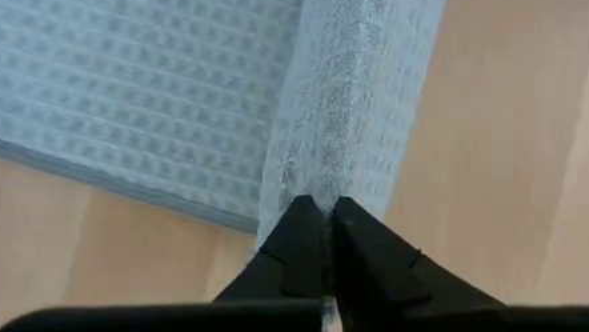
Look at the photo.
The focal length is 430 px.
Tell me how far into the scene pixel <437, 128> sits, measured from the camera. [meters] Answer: About 0.181 m
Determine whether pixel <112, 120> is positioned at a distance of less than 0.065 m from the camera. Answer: No
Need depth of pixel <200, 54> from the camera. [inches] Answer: About 6.1 in
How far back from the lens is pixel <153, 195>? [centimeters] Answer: About 15.6 cm
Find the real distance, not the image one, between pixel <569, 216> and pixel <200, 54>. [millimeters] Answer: About 175 mm
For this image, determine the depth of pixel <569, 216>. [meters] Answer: About 0.196 m
